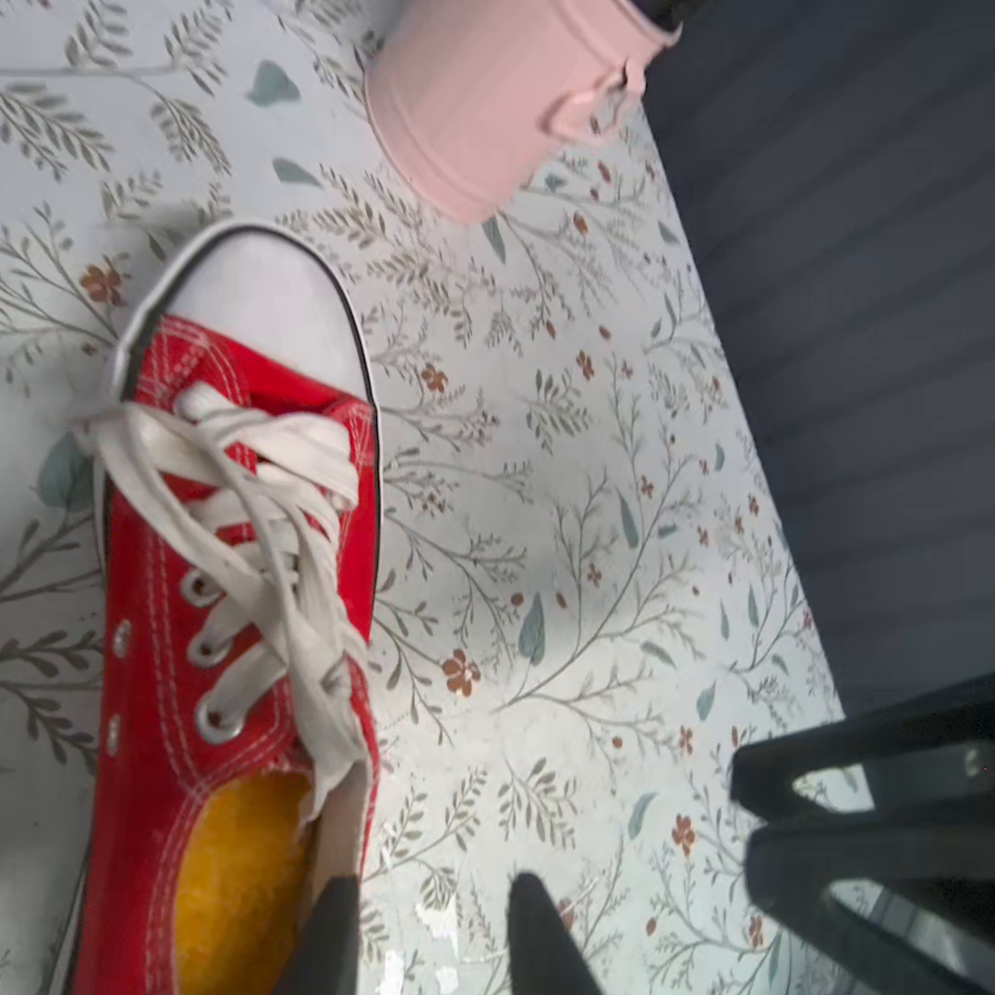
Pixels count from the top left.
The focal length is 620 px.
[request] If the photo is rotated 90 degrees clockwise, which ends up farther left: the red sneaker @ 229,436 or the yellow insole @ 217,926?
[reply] The yellow insole.
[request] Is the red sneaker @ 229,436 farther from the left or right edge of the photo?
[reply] Right.
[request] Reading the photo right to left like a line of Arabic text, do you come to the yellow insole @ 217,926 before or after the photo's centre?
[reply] After.
